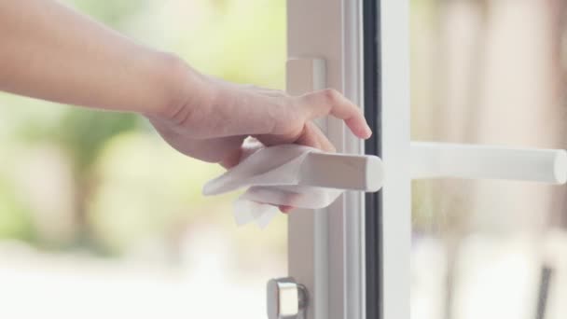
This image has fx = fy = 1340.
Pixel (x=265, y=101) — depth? 1.124 metres.
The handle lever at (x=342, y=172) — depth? 1.121 metres.
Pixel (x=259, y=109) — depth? 1.120 metres.
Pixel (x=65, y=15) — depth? 1.013 metres.
